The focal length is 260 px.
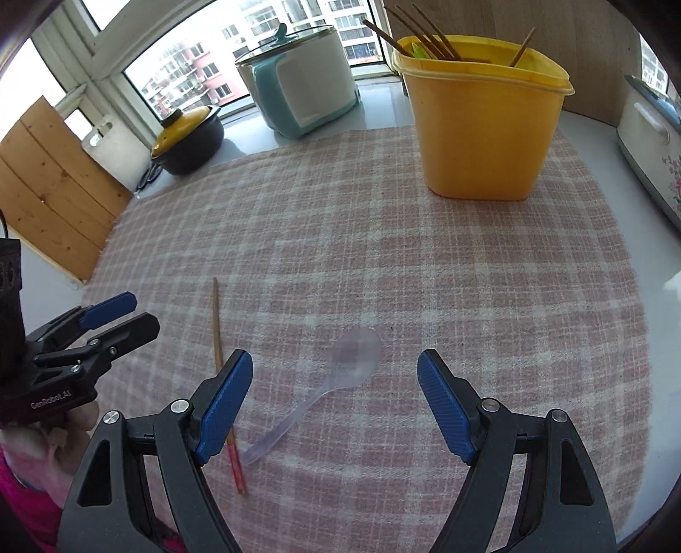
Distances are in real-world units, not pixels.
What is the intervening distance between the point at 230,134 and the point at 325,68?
0.908ft

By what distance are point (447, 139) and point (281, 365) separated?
22.7cm

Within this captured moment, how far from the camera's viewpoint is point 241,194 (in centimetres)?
32.9

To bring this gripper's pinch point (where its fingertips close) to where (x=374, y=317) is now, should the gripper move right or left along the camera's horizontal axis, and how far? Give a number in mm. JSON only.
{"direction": "right", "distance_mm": 29}

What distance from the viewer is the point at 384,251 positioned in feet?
0.746

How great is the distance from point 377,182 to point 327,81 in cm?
19.2

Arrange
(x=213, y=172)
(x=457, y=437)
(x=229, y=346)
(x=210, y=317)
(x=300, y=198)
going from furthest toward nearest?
1. (x=213, y=172)
2. (x=300, y=198)
3. (x=210, y=317)
4. (x=229, y=346)
5. (x=457, y=437)

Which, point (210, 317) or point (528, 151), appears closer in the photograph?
point (528, 151)

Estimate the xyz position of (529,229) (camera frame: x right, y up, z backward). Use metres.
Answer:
(0.181, 0.050, -0.193)

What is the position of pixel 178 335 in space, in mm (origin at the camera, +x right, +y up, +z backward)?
(-178, -59, -254)

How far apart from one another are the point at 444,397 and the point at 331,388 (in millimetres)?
120

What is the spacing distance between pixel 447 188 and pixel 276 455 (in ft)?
0.913

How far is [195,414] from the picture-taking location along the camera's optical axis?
0.224 feet

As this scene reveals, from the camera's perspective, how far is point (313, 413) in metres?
0.182

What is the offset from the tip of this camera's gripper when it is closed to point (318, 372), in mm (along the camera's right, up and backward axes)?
(-15, -33, -67)

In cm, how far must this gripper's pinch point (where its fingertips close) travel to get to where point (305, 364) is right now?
8.2

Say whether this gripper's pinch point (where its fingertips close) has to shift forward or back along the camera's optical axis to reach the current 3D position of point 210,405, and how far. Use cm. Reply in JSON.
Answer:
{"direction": "back", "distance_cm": 5.4}

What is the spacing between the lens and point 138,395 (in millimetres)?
235

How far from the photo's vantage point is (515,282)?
0.179 m

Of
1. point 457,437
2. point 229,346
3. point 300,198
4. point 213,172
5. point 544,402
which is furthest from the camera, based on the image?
point 213,172

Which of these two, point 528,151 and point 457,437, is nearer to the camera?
point 457,437

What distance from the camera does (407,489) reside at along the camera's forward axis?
0.449 ft

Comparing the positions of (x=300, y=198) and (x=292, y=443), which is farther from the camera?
(x=300, y=198)

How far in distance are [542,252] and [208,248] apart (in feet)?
1.198

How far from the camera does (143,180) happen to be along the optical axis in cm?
51.9

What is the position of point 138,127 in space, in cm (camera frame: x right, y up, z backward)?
(-55.5, 43.8, -48.2)

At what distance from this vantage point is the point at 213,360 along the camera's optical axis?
0.746 feet
